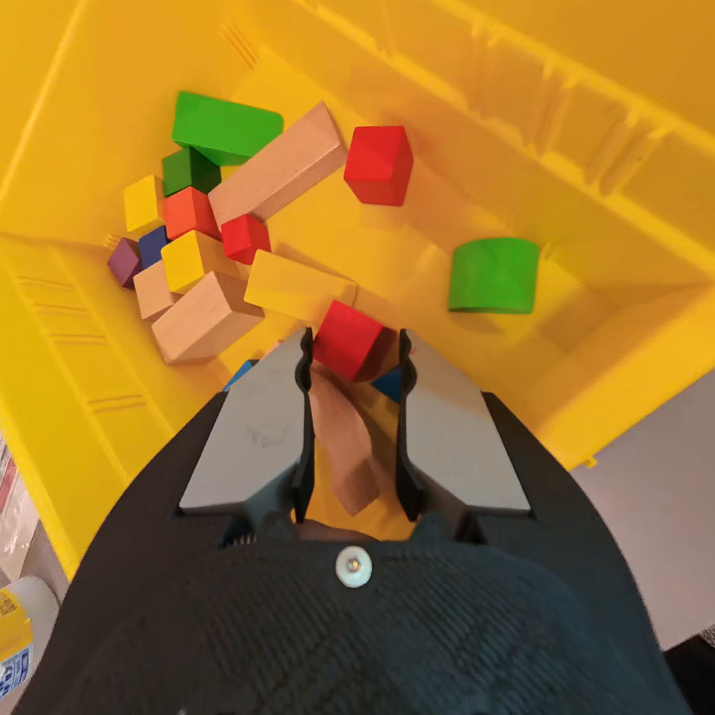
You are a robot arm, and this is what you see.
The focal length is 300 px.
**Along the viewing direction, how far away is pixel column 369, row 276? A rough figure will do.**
7 inches

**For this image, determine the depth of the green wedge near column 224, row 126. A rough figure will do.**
7 inches

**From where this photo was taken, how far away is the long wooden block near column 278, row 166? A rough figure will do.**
7 inches

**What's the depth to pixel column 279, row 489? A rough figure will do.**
3 inches

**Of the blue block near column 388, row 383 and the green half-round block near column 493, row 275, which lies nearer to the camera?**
the green half-round block

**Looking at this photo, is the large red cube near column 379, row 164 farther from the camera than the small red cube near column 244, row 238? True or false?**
false

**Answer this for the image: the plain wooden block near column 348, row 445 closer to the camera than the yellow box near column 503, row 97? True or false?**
false

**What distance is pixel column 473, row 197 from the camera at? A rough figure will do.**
6 inches

